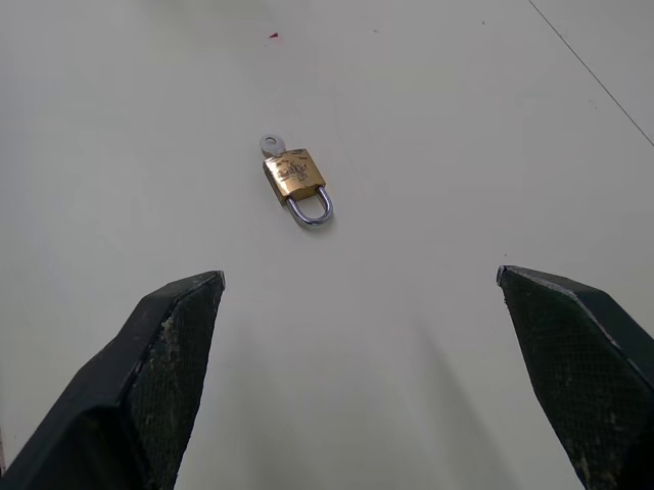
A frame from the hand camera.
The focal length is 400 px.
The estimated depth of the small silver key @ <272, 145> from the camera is 8 in.
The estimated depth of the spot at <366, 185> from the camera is 8 in.
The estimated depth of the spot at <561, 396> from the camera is 3 in.
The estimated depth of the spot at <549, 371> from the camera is 3 in.
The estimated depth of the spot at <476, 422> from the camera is 6 in.
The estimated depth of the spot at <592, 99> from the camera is 11 in.
